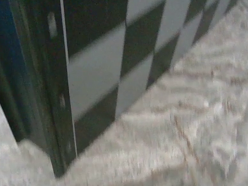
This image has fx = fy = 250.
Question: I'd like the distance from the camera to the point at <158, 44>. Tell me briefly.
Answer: About 17.7 cm from the camera.

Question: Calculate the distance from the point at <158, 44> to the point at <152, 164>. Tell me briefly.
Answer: roughly 8.2 cm

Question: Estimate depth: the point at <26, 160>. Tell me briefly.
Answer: Roughly 15.6 cm from the viewpoint.

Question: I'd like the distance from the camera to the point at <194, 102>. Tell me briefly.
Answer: 20.8 cm, roughly.

